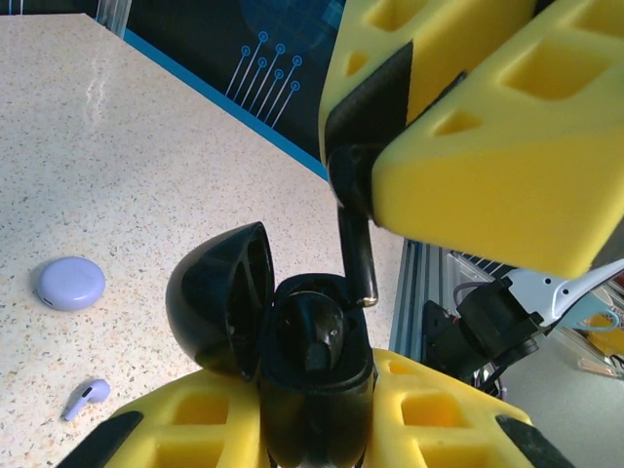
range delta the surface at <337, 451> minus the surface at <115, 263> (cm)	-30
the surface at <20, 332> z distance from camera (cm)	29
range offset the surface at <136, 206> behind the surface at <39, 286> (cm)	13
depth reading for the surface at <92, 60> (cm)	58
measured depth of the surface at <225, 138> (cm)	63
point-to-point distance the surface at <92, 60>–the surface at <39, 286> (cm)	43
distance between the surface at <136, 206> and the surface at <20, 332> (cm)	18
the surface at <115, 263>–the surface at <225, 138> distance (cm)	32
